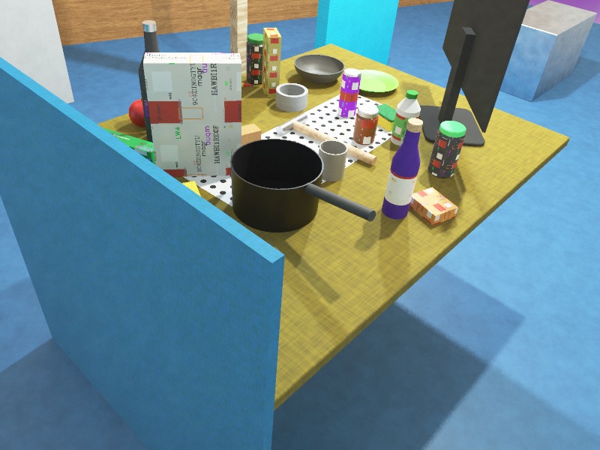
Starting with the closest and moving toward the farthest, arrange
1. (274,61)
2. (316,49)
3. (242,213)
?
(242,213), (274,61), (316,49)

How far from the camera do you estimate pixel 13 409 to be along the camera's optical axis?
148.0 cm

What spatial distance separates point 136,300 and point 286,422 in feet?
2.476

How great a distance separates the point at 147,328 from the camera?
974 millimetres

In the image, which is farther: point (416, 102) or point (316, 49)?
point (316, 49)

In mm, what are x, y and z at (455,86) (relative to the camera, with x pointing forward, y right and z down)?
(1437, 430, -382)

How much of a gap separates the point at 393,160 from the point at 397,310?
35.31 inches

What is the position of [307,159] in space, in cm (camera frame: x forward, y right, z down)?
(119.0, 1.6, -15.0)

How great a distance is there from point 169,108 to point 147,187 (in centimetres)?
47.3

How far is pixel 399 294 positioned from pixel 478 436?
76.3 cm

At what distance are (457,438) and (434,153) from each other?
0.832 metres

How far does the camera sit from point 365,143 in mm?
1413

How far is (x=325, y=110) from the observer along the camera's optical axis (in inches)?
61.65

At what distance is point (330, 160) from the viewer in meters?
1.238

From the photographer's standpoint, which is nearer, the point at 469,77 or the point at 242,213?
the point at 242,213

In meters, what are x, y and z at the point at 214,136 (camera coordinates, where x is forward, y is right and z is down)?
(1.193, -0.195, -0.202)

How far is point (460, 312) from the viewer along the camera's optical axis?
1887mm

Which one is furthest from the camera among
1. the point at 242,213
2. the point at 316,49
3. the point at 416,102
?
the point at 316,49

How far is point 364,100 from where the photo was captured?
1640 millimetres

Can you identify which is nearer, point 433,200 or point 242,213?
point 242,213

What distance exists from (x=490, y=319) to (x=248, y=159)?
3.808ft

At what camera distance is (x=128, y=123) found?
1427mm

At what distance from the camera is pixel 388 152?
4.605 ft
